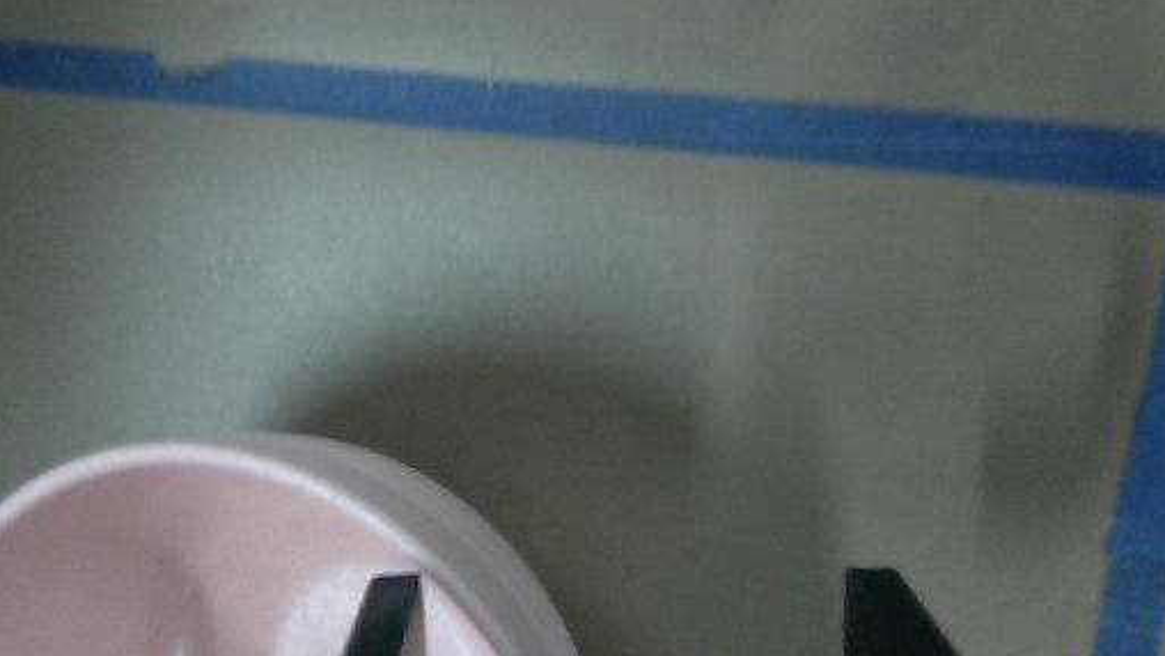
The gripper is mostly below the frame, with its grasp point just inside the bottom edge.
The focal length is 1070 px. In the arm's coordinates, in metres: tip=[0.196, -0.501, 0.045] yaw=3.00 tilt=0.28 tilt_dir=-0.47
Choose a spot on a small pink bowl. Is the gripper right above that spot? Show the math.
Small pink bowl: at (147, 592)
Going straight down, the gripper lands at: (673, 550)
Gap right in the image: about -0.101 m
Gap up in the image: about -0.011 m
Image right, in the arm's axes = (cos(yaw), sin(yaw)) = (cos(3.00), sin(3.00)) = (-0.990, 0.141)
Image up, in the arm's axes = (-sin(yaw), cos(yaw)) = (-0.141, -0.990)
Move = gap right * image right + gap up * image up = -0.101 * (-0.990, 0.141) + (-0.011) * (-0.141, -0.990) = (0.102, -0.003) m
Target = tip + move = (0.196, -0.501) + (0.102, -0.003) = (0.298, -0.504) m
Distance to move = sqrt(0.102^2 + (-0.003)^2) = 0.102 m
Lined up (within 0.02 m)? 0.102 >= 0.02, so no
